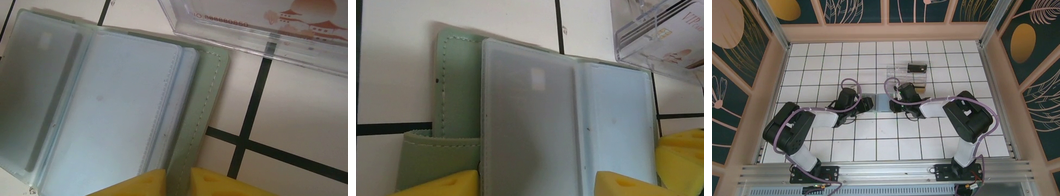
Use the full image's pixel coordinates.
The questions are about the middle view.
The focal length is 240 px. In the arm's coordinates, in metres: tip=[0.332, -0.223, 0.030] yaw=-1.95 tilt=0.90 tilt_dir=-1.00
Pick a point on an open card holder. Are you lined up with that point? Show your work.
Open card holder: at (523, 130)
Spot straight below the gripper: (524, 179)
Offset right in the picture ≈ -0.001 m
Offset up in the picture ≈ 0.020 m
Picture right, in the arm's axes = (cos(yaw), sin(yaw)) = (cos(-1.95), sin(-1.95)) = (-0.370, -0.929)
Picture up, in the arm's axes = (-sin(yaw), cos(yaw)) = (0.929, -0.370)
Move = offset right × picture right + offset up × picture up = -0.001 × (-0.370, -0.929) + 0.020 × (0.929, -0.370) = (0.019, -0.006) m
New position = tip + move = (0.332, -0.223) + (0.019, -0.006) = (0.351, -0.229) m
Length of the move = √(0.019² + (-0.006)²) = 0.01992 m
Lined up (within 0.02 m)? 0.01992 < 0.02, so yes
